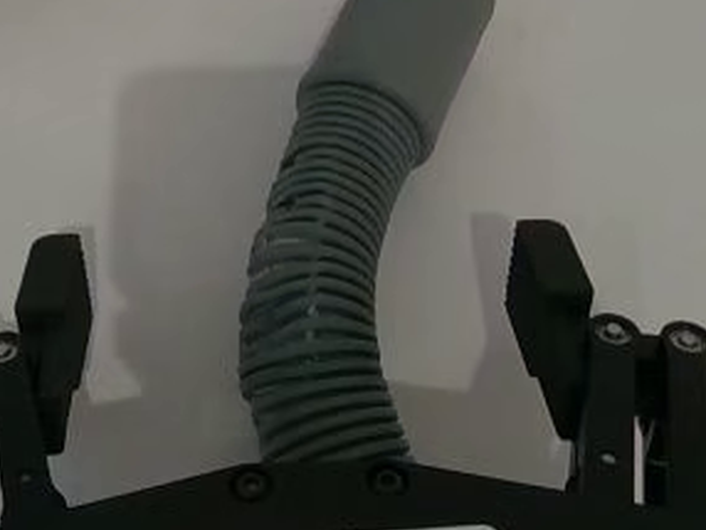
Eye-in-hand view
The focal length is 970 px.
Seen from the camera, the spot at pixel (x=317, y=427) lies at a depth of 0.154 m.
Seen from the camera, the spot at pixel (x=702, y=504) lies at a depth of 0.137 m.
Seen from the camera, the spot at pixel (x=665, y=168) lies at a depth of 0.196 m.
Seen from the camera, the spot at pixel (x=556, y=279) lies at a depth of 0.166 m.
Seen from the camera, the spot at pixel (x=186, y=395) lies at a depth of 0.172 m.
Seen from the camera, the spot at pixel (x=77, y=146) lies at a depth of 0.189 m.
